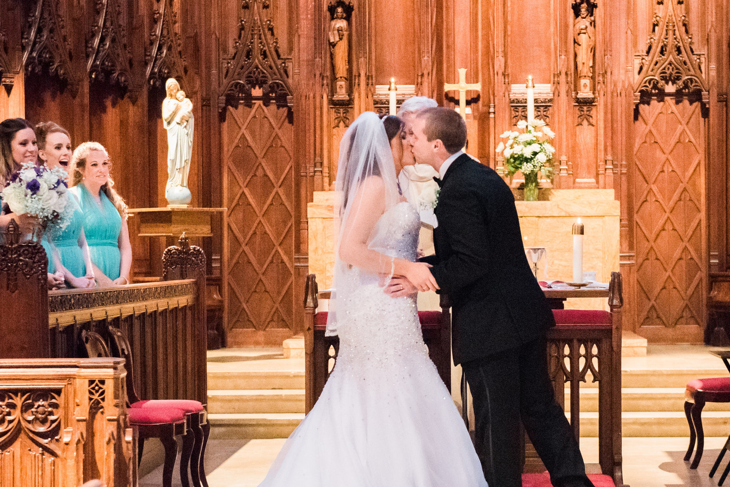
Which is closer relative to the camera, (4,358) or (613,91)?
(4,358)

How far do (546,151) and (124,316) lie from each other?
4328 millimetres

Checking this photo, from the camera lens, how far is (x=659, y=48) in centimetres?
1056

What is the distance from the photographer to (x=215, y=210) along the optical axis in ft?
30.5

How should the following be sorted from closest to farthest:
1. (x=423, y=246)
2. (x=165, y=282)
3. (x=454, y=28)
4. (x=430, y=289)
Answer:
1. (x=430, y=289)
2. (x=165, y=282)
3. (x=423, y=246)
4. (x=454, y=28)

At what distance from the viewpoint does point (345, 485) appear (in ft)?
13.4

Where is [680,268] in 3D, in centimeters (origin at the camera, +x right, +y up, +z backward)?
(321, -25, -1064)

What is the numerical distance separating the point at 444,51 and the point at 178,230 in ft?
9.93

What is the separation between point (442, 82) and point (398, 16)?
2.53ft

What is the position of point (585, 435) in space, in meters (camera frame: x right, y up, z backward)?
(1.49, -1.30, -7.06)

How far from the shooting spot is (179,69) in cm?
1083

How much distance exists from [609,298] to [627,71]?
593 cm

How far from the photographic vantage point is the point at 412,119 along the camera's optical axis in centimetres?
440

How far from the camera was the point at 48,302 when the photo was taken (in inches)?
186

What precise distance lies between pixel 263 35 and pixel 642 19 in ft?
12.6

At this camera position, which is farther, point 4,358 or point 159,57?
point 159,57

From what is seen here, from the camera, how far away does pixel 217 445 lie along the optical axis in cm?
714

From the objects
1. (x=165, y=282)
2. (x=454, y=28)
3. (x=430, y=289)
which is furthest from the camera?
(x=454, y=28)

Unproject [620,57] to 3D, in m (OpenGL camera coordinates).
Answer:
(2.42, 1.77, -9.98)

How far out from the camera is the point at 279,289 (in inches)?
425

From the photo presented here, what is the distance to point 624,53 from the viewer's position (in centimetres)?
1003

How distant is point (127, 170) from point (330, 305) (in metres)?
6.62
